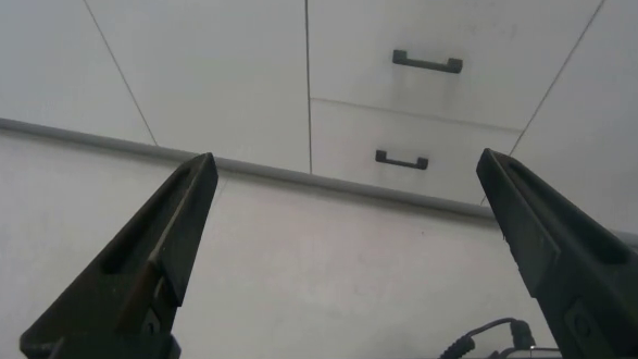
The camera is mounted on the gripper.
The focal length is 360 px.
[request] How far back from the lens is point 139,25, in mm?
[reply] 604 millimetres
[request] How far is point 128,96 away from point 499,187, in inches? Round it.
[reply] 31 inches
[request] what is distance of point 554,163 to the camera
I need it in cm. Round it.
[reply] 63 centimetres
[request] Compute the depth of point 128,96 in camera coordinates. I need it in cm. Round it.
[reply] 74 centimetres
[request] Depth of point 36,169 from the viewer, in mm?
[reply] 936 millimetres
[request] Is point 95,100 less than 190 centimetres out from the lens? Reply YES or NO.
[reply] YES
